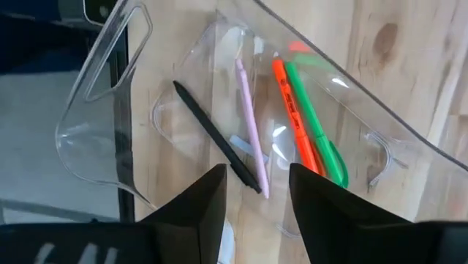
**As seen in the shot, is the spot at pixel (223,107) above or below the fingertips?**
Above.

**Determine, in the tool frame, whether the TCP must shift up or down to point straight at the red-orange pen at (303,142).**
Down.

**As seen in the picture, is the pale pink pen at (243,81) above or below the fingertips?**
Above.

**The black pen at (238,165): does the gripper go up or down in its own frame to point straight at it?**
Down.

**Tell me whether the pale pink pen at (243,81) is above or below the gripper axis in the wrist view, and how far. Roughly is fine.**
2 cm up.

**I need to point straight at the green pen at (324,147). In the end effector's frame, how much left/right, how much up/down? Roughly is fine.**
7 cm to the right, 4 cm down.

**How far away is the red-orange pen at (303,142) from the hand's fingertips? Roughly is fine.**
Approx. 14 cm.

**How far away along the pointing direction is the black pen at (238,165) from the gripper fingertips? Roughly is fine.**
Approx. 13 cm.

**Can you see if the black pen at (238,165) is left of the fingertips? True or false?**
True.

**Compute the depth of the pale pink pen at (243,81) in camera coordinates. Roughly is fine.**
Approx. 24 cm.

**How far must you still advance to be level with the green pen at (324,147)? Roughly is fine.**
Approx. 12 cm.

